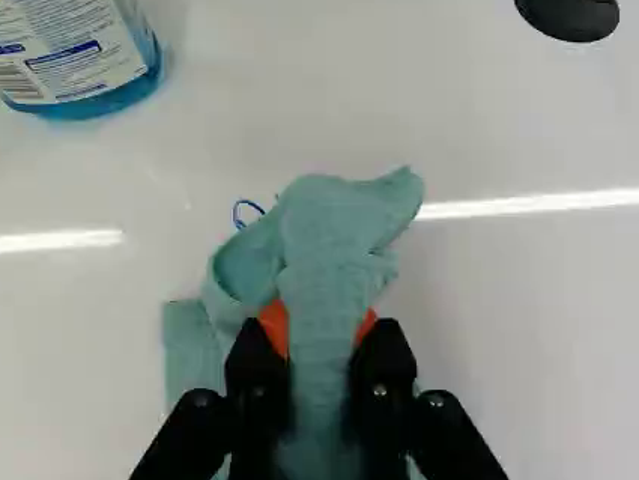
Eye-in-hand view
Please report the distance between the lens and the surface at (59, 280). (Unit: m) 0.219 metres.
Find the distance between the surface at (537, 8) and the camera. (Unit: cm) 30.5 centimetres.
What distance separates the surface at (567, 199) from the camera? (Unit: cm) 24.8 centimetres.
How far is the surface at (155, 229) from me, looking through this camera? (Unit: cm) 23.3 centimetres.
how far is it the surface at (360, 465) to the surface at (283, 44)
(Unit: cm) 28.9 centimetres.
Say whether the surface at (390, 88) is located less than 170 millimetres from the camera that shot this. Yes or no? No.
